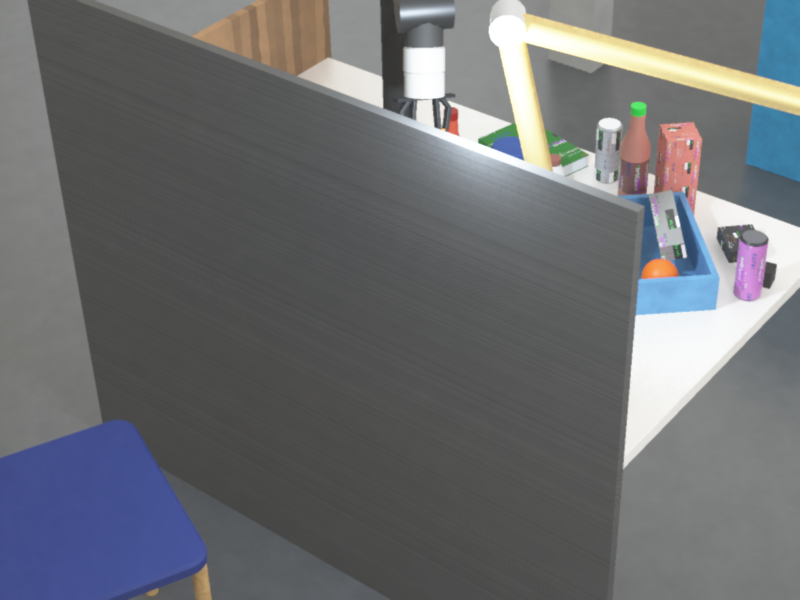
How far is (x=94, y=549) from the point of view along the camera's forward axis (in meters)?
2.784

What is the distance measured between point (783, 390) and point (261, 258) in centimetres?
146.1

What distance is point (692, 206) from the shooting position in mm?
3238

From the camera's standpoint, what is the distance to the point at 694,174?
3.192 meters

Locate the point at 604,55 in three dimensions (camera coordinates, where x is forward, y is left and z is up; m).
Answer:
(2.543, -0.328, 0.392)

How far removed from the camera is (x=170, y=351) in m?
3.357

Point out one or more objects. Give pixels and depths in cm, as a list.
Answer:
- bottle (634, 155): 320.6 cm
- can (608, 150): 331.6 cm

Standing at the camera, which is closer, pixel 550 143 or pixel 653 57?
pixel 653 57

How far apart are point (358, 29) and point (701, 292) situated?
8.701 ft

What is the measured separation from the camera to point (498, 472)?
9.367 ft

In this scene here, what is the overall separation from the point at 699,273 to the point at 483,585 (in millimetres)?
732

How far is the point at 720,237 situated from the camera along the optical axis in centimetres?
316.7

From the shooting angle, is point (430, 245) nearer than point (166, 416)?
Yes

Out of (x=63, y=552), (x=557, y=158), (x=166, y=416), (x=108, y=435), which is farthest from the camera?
(x=166, y=416)

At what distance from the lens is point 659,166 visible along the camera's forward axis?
3.222 metres

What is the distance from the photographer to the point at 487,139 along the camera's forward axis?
11.391ft

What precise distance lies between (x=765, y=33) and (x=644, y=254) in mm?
1467

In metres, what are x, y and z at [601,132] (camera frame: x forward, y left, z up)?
(3.299, -0.419, 0.348)
